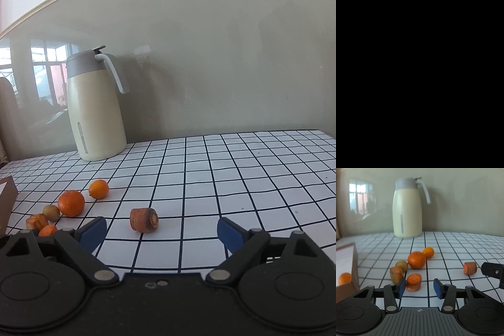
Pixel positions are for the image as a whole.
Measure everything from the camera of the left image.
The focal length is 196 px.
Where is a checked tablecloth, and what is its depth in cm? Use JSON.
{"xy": [259, 184], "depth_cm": 27.4}
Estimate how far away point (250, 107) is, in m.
0.490
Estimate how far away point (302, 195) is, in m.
0.228
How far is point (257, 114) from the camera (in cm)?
49.6
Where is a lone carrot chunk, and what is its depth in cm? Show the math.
Location: (144, 219)
Opposite edges: (129, 220), (158, 220)
Apparent size = 158 - 129 = 29 px
True size: about 3.3 cm
Distance = focal length * true size / apparent size = 196 * 3.3 / 29 = 22.3 cm
